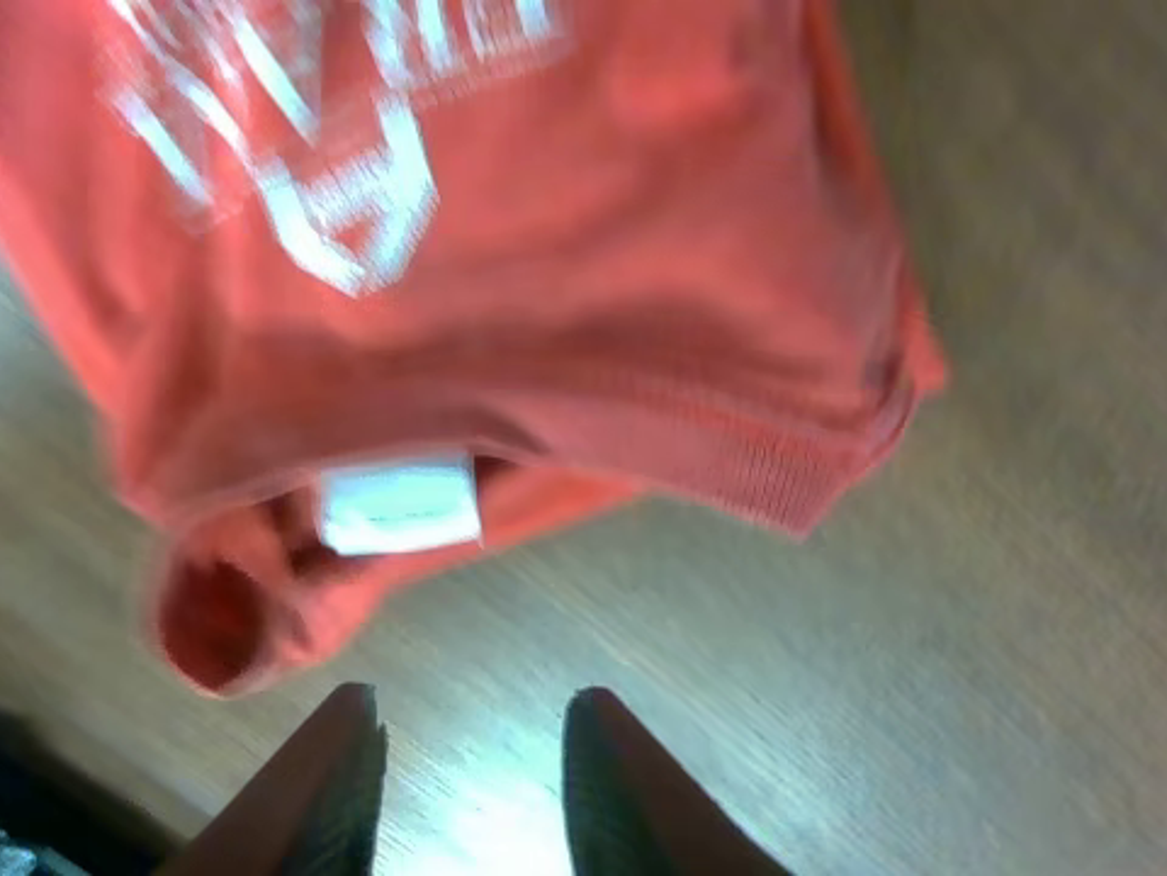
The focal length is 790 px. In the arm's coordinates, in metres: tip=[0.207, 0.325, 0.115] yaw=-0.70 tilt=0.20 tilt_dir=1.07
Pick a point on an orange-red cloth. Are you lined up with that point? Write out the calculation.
Orange-red cloth: pixel (397, 229)
Where the gripper would land: (485, 520)
Error right in the image ~ -0.019 m
Error up in the image ~ 0.060 m
Image right, in the arm's axes = (cos(yaw), sin(yaw)) = (cos(-0.70), sin(-0.70)) = (0.765, -0.644)
Image up, in the arm's axes = (-sin(yaw), cos(yaw)) = (0.644, 0.765)
Move = error right * image right + error up * image up = -0.019 * (0.765, -0.644) + 0.060 * (0.644, 0.765) = (0.024, 0.058) m
New position = tip + move = (0.207, 0.325) + (0.024, 0.058) = (0.231, 0.383) m
Length of the move = sqrt(0.024**2 + 0.058**2) = 0.063 m
Lined up (within 0.02 m)? 0.063 >= 0.02, so no
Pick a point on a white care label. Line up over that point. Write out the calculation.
White care label: pixel (397, 507)
Where the gripper would land: (485, 520)
Error right in the image ~ -0.018 m
Error up in the image ~ 0.003 m
Image right, in the arm's axes = (cos(yaw), sin(yaw)) = (cos(-0.70), sin(-0.70)) = (0.765, -0.644)
Image up, in the arm's axes = (-sin(yaw), cos(yaw)) = (0.644, 0.765)
Move = error right * image right + error up * image up = -0.018 * (0.765, -0.644) + 0.003 * (0.644, 0.765) = (-0.012, 0.014) m
New position = tip + move = (0.207, 0.325) + (-0.012, 0.014) = (0.195, 0.339) m
Length of the move = sqrt((-0.012)**2 + 0.014**2) = 0.018 m
Lined up before the move (within 0.02 m)? 0.018 < 0.02, so yes
